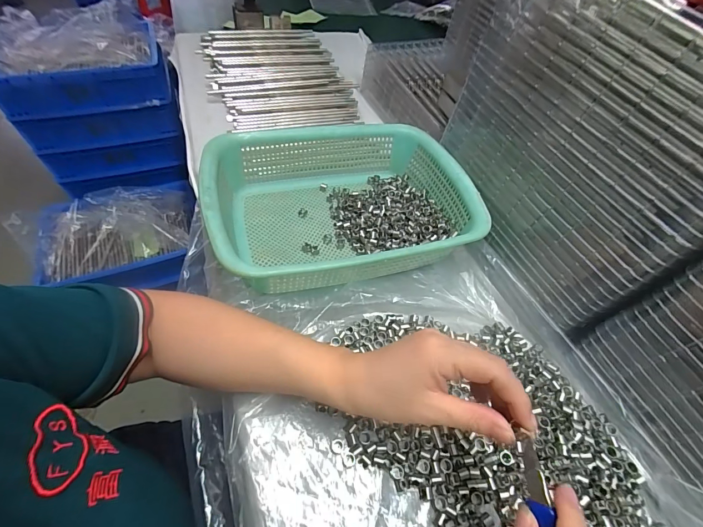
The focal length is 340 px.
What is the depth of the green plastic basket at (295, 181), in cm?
40.5
